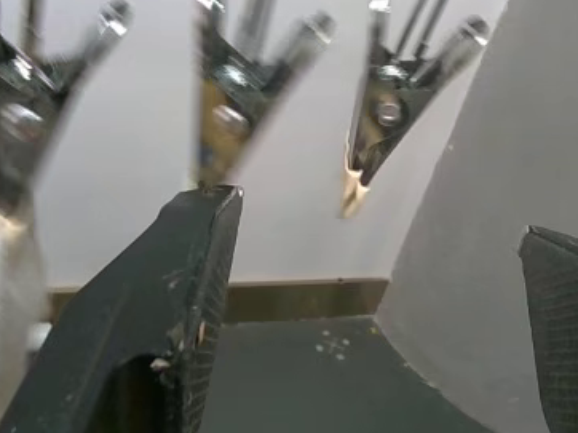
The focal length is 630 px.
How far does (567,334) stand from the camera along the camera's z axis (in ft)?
0.275

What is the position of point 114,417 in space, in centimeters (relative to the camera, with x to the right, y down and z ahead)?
(-1.8, 2.0, 6.6)

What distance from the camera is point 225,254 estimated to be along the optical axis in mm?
88

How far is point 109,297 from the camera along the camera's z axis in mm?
67

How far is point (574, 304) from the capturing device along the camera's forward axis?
0.083 metres

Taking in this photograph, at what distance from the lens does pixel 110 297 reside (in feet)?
0.220

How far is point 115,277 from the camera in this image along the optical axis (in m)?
0.070

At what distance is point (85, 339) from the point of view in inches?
2.51

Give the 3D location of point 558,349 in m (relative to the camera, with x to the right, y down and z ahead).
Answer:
(0.038, 0.019, 0.087)

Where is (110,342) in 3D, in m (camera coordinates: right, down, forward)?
(-0.017, 0.012, 0.063)

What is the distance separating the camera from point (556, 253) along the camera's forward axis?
0.091 m

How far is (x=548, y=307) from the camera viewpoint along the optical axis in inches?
3.59
